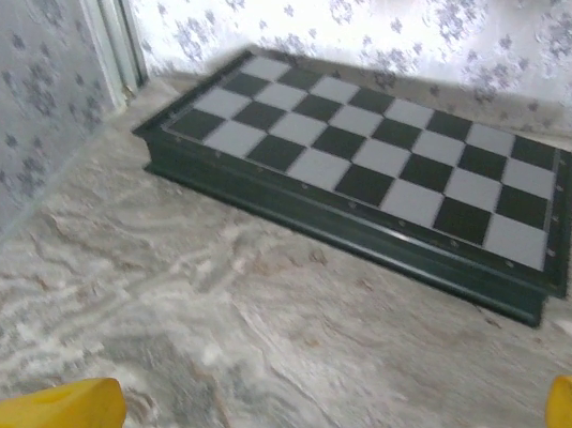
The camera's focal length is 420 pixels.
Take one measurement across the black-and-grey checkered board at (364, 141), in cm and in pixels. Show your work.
True size ≈ 32.3 cm
Endpoints: (214, 85), (551, 211)
Size in pixels = √((551 − 214)² + (211 − 85)²) = 360 px
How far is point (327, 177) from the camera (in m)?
0.333
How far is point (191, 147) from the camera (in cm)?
34.5
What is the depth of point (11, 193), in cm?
38.5
